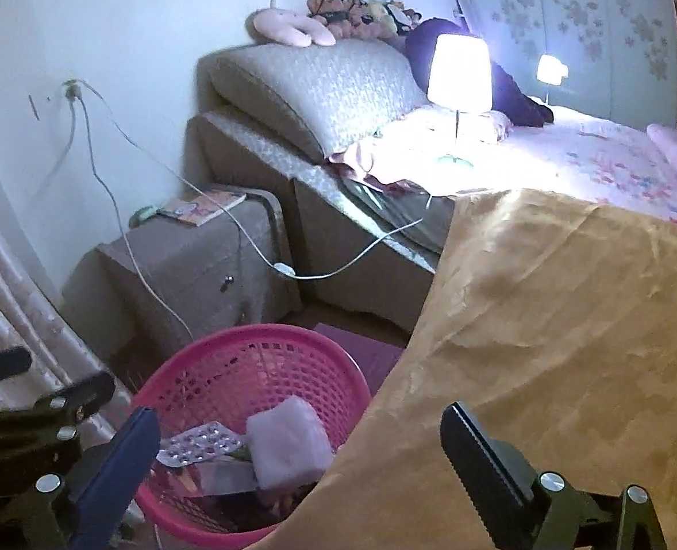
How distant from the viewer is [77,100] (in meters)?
0.713

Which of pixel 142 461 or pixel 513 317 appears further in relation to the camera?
pixel 513 317

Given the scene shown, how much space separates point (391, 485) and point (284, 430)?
0.576 ft

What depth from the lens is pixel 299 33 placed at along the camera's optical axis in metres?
1.076

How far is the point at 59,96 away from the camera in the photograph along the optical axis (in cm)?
66.6

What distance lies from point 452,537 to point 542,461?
0.061 meters

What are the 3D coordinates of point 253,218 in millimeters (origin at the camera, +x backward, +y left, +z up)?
(-932, 225, 156)

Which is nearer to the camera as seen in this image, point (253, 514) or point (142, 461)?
point (142, 461)

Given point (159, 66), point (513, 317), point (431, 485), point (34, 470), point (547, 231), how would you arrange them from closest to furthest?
point (34, 470)
point (431, 485)
point (513, 317)
point (547, 231)
point (159, 66)

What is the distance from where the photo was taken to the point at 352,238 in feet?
3.052

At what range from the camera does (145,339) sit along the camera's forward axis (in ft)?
3.246

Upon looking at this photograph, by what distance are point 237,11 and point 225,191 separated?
0.741 m

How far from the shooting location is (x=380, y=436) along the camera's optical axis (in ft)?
0.541

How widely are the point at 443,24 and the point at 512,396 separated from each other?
5.553 feet

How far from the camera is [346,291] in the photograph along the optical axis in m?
1.057

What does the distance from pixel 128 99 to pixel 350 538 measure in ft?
3.808

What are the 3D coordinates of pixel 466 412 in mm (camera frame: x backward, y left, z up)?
(-100, -41, -41)

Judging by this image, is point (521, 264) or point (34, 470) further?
point (521, 264)

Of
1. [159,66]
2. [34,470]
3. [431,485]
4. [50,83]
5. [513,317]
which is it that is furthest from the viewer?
[159,66]

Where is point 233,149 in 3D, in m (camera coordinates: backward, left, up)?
(-1.005, 0.309, 0.389)

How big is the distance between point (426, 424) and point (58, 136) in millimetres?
1083

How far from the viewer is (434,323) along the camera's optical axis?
0.231 meters

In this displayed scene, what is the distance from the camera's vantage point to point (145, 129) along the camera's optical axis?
92.0cm
